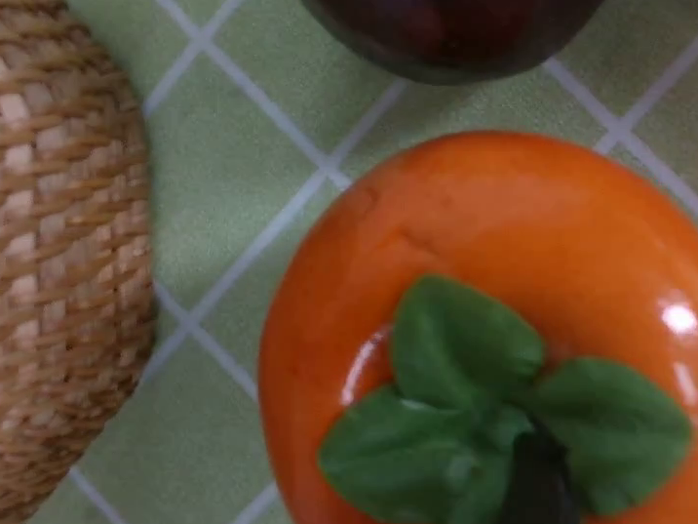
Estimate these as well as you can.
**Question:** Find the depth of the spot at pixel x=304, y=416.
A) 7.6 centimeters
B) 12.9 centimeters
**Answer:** B

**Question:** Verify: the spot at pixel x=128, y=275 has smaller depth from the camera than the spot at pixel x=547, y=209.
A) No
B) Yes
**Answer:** A

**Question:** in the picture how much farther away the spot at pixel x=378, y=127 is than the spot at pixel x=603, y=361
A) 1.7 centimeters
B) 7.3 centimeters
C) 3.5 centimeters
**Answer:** B

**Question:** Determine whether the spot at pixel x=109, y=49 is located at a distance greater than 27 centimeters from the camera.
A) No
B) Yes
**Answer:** A

